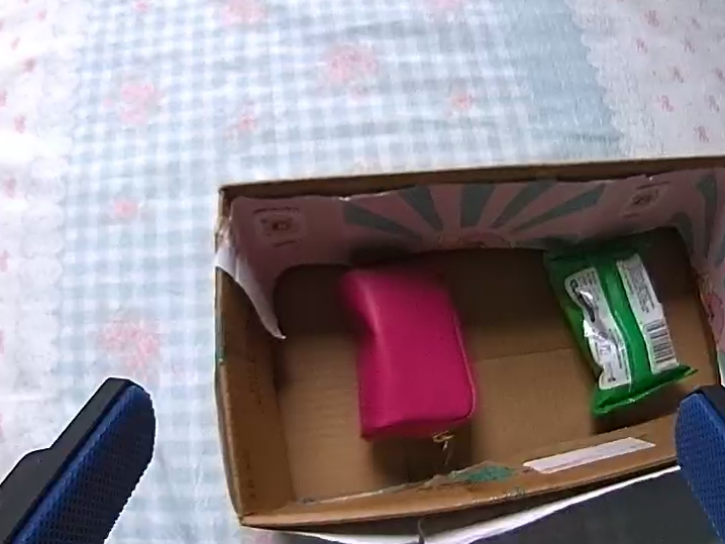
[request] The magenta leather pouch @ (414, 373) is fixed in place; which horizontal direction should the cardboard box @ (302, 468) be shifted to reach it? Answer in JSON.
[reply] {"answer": "right"}
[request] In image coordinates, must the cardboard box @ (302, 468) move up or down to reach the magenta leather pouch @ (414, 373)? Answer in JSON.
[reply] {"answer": "up"}
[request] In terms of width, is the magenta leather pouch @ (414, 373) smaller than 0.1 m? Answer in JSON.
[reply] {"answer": true}
